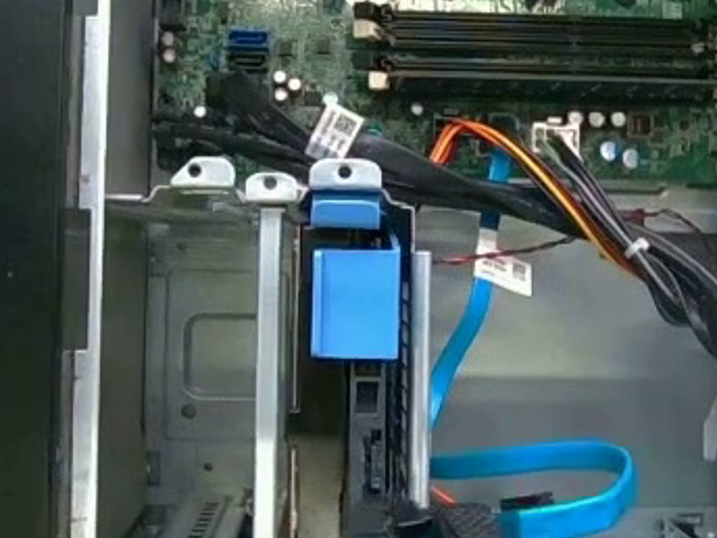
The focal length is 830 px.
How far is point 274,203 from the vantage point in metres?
0.200

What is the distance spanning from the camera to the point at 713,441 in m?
0.303

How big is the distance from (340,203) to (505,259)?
0.388ft

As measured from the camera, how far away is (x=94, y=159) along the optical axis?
0.612 ft

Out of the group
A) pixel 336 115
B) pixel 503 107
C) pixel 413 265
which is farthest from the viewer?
pixel 503 107

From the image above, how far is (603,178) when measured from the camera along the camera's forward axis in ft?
1.111

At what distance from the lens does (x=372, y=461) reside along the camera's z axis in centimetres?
20.5

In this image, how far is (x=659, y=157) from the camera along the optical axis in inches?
13.47

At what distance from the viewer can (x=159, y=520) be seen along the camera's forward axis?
1.080ft

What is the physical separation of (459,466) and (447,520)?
8.7 cm

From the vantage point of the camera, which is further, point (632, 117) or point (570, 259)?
point (570, 259)

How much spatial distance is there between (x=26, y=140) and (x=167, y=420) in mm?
195

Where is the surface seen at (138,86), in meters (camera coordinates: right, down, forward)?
(-0.081, -0.067, 0.301)

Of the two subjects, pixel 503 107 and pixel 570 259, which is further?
pixel 570 259

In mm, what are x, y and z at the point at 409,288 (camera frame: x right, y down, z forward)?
(13, 5, 210)

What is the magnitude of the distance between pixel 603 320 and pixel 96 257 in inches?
9.54

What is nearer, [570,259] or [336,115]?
[336,115]

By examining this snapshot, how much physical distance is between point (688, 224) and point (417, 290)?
0.609ft

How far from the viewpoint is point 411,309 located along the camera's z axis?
0.687ft

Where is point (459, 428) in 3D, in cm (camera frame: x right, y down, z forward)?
(4.4, 6.8, 36.1)

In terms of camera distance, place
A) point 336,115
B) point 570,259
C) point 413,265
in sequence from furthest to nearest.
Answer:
point 570,259 → point 336,115 → point 413,265

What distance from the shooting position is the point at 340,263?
0.650 ft

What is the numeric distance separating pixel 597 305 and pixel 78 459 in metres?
0.243
